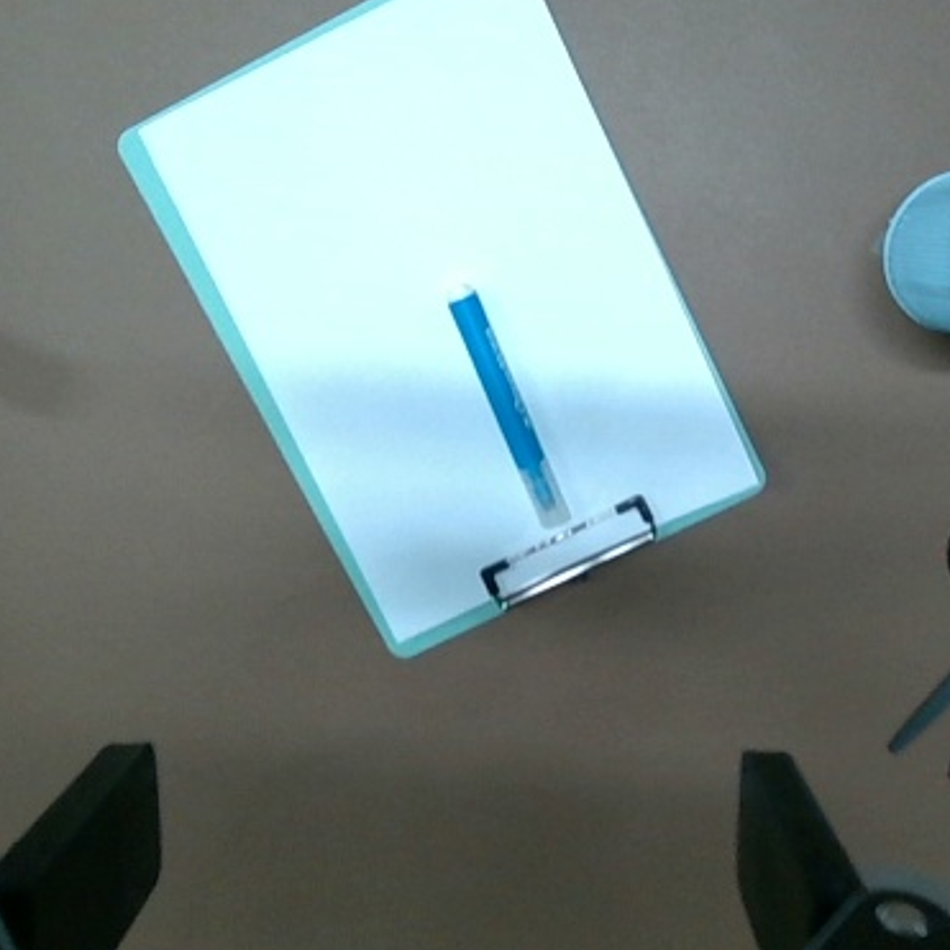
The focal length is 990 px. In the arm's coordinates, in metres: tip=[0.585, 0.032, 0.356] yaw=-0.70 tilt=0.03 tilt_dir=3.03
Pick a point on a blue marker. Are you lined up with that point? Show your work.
Blue marker: at (521, 436)
Going straight down, the gripper lands at: (512, 443)
Offset right in the picture ≈ 0.003 m
Offset up in the picture ≈ 0.004 m
Picture right, in the arm's axes = (cos(yaw), sin(yaw)) = (cos(-0.70), sin(-0.70)) = (0.765, -0.644)
Picture up, in the arm's axes = (-sin(yaw), cos(yaw)) = (0.644, 0.765)
Move = offset right × picture right + offset up × picture up = 0.003 × (0.765, -0.644) + 0.004 × (0.644, 0.765) = (0.005, 0.001) m
New position = tip + move = (0.585, 0.032) + (0.005, 0.001) = (0.590, 0.033) m
Distance to move = √(0.005² + 0.001²) = 0.005 m
Lined up (within 0.02 m)? 0.005 < 0.02, so yes
